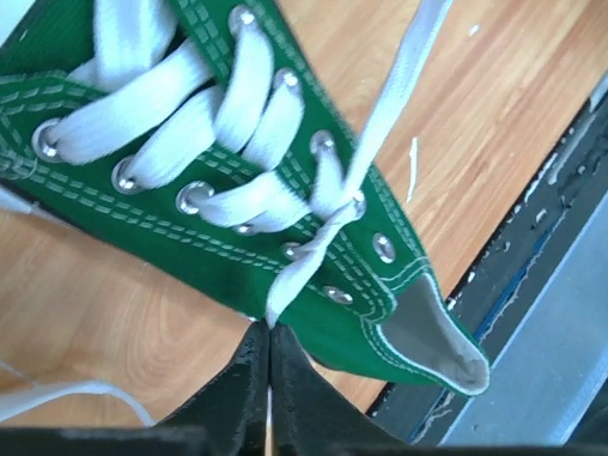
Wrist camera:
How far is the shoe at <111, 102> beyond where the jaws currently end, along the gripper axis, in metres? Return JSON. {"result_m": 0.009}
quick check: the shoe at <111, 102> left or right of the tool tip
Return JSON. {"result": "left"}
